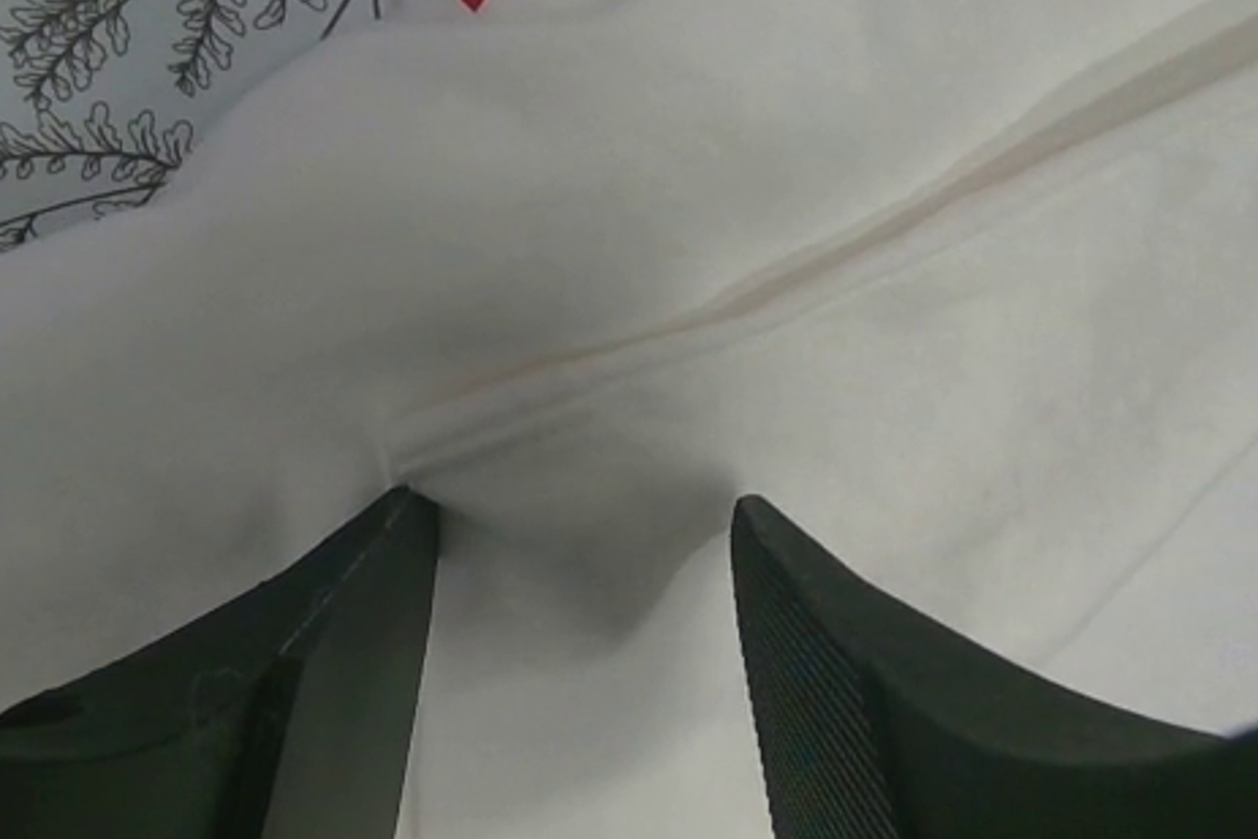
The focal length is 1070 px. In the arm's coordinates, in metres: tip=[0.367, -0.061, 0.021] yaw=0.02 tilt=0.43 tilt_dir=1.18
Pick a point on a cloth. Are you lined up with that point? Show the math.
Cloth: at (946, 158)
Where the gripper would land: (571, 502)
Error right in the image: about 0.050 m
Error up in the image: about 0.047 m
Image right, in the arm's axes = (cos(yaw), sin(yaw)) = (cos(0.02), sin(0.02)) = (1.000, 0.020)
Image up, in the arm's axes = (-sin(yaw), cos(yaw)) = (-0.020, 1.000)
Move = error right * image right + error up * image up = 0.050 * (1.000, 0.020) + 0.047 * (-0.020, 1.000) = (0.049, 0.048) m
New position = tip + move = (0.367, -0.061) + (0.049, 0.048) = (0.416, -0.013) m
Distance to move = sqrt(0.049^2 + 0.048^2) = 0.069 m
Lined up (within 0.02 m)? 0.069 >= 0.02, so no
